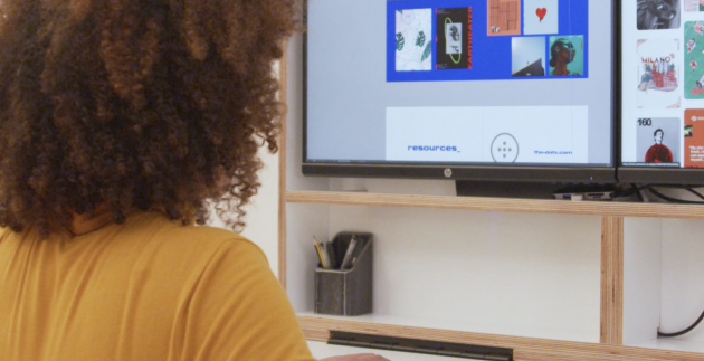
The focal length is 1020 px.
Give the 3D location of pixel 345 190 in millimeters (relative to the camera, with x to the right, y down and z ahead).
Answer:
(-11, 19, 1944)

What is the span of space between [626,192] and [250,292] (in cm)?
96

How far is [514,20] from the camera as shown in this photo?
1.67 m

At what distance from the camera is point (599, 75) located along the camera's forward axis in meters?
1.61

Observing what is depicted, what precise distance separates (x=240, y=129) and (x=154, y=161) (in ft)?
0.32

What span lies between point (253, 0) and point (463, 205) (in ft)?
2.56

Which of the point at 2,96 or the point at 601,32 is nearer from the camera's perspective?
the point at 2,96

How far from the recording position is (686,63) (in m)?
1.54

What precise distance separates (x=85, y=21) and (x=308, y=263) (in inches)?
41.1

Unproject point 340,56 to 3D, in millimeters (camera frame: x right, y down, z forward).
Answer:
(-21, -221, 1812)

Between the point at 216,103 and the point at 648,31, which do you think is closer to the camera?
the point at 216,103

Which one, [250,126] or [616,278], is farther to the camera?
[616,278]

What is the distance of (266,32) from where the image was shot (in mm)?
1023

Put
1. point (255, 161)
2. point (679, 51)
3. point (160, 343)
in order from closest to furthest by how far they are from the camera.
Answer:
1. point (160, 343)
2. point (255, 161)
3. point (679, 51)

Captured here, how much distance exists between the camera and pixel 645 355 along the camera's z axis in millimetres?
1578

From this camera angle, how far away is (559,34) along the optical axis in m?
1.64

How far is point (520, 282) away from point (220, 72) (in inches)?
40.6

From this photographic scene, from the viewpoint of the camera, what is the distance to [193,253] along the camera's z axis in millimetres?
913

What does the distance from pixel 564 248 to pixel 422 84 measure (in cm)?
39

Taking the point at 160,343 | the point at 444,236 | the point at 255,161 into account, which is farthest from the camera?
the point at 444,236

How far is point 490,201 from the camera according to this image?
168 cm

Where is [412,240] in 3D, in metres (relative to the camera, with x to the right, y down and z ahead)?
(0.12, 0.11, 1.95)

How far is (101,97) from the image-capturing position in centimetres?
93
